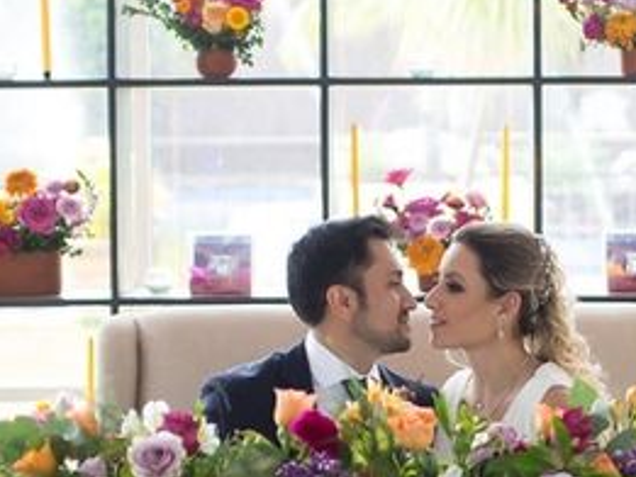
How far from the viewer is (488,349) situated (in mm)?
3744

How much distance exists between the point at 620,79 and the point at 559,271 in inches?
35.3

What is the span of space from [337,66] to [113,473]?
303 centimetres

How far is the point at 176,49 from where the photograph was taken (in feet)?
17.2

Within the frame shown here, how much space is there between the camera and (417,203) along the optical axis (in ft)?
14.5

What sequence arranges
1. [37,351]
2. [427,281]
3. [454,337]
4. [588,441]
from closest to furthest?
[588,441]
[454,337]
[427,281]
[37,351]

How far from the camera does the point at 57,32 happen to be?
203 inches

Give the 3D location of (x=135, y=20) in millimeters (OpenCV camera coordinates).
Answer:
(-437, -522, 5108)

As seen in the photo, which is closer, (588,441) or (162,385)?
(588,441)

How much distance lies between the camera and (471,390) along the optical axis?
383 centimetres

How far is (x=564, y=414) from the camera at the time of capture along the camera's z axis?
211cm

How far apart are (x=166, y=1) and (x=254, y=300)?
72 centimetres

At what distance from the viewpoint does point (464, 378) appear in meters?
3.95

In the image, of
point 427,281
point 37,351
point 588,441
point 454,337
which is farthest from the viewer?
point 37,351

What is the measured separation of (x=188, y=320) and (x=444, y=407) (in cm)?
222

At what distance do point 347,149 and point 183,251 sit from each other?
1.56 ft

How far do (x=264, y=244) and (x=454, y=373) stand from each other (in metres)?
0.95

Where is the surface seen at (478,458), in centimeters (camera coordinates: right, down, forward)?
(16, 22, 212)

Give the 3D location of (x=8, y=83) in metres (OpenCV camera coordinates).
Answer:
(-0.67, -0.33, 4.62)

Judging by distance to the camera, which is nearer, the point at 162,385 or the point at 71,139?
the point at 162,385

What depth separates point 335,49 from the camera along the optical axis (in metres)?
5.13

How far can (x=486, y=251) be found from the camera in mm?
3730
